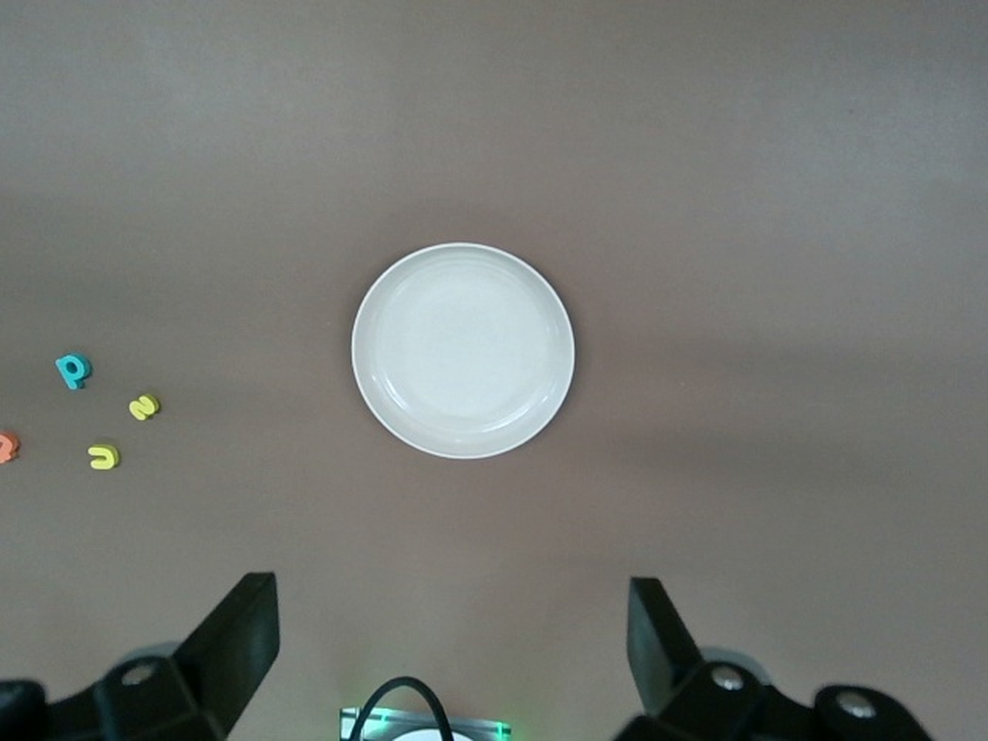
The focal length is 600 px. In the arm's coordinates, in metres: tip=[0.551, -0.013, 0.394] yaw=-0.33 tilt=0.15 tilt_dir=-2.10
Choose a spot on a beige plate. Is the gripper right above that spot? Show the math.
Beige plate: at (462, 352)
Where the gripper would land: (494, 325)
Gap right in the image: about -0.030 m
Gap up in the image: about -0.025 m
Image right, in the arm's axes = (cos(yaw), sin(yaw)) = (cos(-0.33), sin(-0.33)) = (0.946, -0.324)
Image up, in the arm's axes = (-sin(yaw), cos(yaw)) = (0.324, 0.946)
Move = gap right * image right + gap up * image up = -0.030 * (0.946, -0.324) + (-0.025) * (0.324, 0.946) = (-0.036, -0.014) m
Target = tip + move = (0.551, -0.013) + (-0.036, -0.014) = (0.515, -0.027) m
Length of the move = sqrt((-0.036)^2 + (-0.014)^2) = 0.039 m
Lined up (within 0.02 m)? 0.039 >= 0.02, so no
